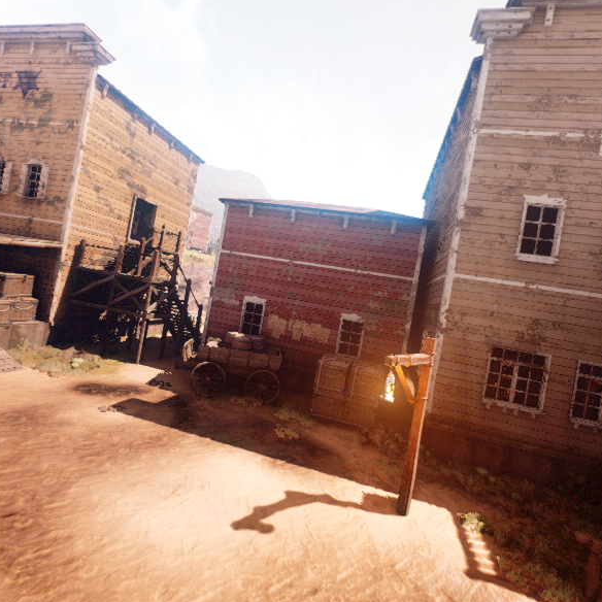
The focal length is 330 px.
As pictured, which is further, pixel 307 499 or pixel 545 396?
pixel 545 396

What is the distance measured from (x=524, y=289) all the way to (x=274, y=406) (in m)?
8.07

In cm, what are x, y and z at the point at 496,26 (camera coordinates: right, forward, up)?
(525, 860, 740)

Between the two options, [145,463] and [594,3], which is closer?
[145,463]

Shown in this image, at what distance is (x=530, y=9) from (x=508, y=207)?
5088 mm

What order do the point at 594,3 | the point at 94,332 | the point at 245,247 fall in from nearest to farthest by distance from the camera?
the point at 594,3 → the point at 245,247 → the point at 94,332

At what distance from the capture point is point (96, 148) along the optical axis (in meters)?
13.8

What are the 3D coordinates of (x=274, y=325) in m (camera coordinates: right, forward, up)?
(-1.04, 13.15, -0.93)

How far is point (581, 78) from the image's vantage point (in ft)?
27.2

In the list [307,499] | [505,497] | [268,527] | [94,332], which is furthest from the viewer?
[94,332]

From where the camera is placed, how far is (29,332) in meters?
12.6

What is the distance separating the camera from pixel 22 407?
8071 millimetres

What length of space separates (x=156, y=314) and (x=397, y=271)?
379 inches

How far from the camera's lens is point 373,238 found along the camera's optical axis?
1230 centimetres

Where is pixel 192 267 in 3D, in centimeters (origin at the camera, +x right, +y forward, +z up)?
(-1219, 3702, 384)

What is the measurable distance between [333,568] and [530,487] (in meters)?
5.74

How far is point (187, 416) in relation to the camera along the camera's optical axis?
9.11 metres

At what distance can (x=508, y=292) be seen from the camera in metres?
8.62

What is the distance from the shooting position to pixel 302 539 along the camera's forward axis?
5327 mm

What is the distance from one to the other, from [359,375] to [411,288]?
391 cm

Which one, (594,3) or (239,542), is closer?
(239,542)

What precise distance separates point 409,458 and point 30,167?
1752 cm

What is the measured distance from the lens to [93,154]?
45.1 ft
